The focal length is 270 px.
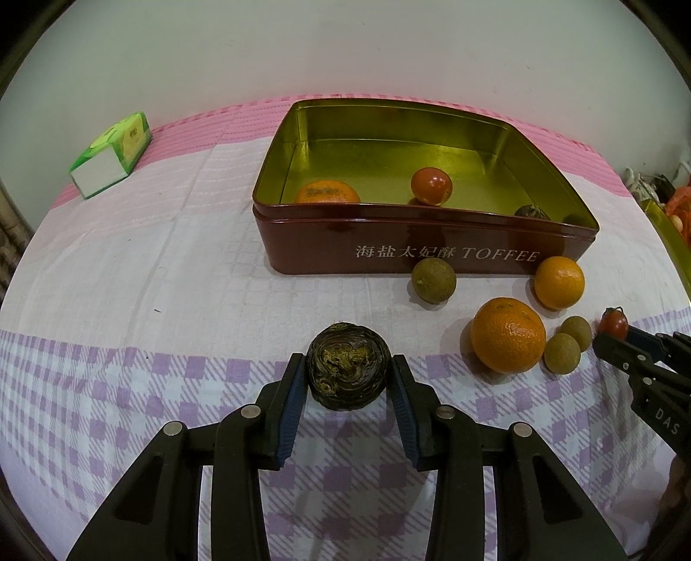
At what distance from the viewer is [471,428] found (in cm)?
6.6

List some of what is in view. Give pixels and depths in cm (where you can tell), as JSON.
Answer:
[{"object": "tomato", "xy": [613, 322]}, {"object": "maroon toffee tin", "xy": [432, 241], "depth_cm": 13.2}, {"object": "larger tangerine", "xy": [508, 334], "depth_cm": 10.2}, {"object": "brownish-green round fruit", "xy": [433, 280], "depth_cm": 13.1}, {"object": "cloth", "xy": [129, 388], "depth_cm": 11.0}, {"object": "smooth orange fruit", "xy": [559, 282], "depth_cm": 12.3}]

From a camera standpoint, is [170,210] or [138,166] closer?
[170,210]

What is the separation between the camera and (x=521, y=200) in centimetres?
20.5

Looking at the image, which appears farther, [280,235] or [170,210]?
[170,210]

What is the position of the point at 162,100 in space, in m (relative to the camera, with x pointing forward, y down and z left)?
(0.288, -0.337, 0.322)

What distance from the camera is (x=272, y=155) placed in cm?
15.0

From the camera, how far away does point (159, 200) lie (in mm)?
204

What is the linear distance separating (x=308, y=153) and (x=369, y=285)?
0.162 m

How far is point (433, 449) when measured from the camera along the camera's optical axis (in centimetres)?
6.4

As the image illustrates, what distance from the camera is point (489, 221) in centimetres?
11.9

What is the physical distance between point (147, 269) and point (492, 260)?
24.0 centimetres

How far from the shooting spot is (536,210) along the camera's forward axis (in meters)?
0.162

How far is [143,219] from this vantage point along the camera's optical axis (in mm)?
190

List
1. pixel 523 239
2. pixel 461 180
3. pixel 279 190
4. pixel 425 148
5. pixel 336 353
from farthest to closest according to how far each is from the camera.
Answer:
pixel 425 148, pixel 461 180, pixel 279 190, pixel 523 239, pixel 336 353

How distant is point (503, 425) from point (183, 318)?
7.51 inches

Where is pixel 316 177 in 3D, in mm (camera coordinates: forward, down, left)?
(209, -96, 25)

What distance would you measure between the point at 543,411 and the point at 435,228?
4.78 inches
